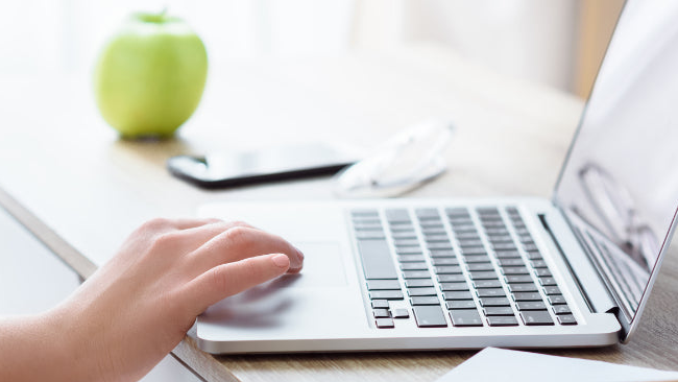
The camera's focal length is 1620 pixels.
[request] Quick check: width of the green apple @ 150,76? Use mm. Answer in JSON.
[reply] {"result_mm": 85}
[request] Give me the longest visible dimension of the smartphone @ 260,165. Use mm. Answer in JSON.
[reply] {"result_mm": 135}
